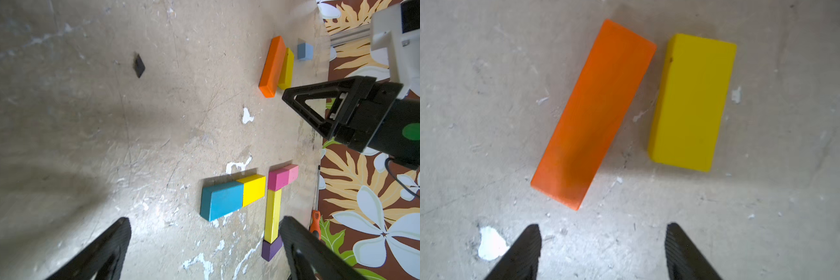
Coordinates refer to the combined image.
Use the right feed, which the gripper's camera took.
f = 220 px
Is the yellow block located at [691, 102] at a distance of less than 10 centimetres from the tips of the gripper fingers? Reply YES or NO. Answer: YES
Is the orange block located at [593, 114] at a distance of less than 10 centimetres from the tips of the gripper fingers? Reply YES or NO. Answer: YES
